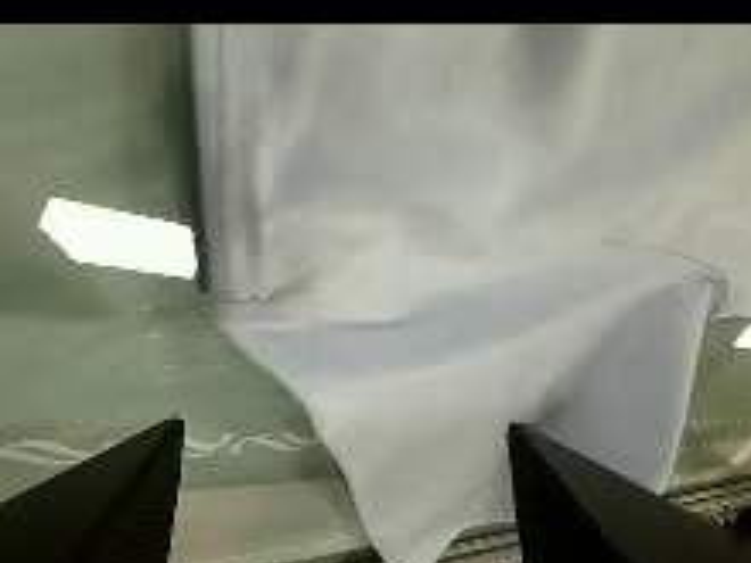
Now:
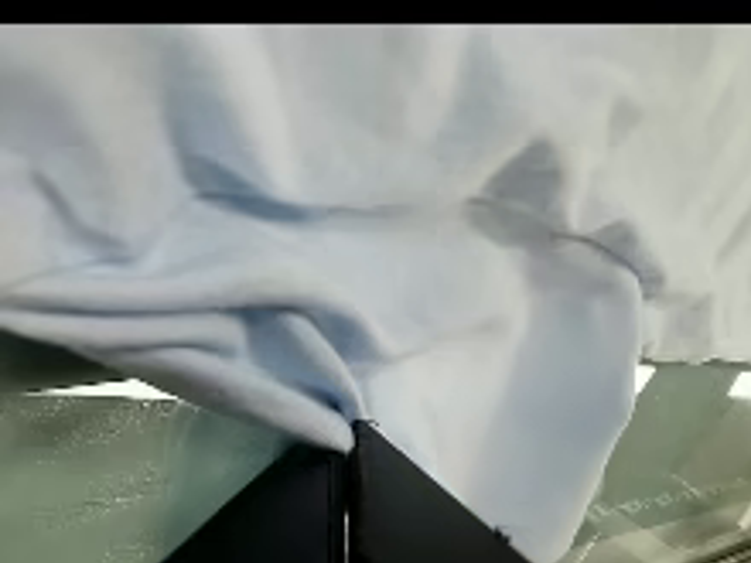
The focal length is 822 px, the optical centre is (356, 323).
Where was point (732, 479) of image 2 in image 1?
[731, 418]
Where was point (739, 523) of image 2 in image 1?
[730, 460]
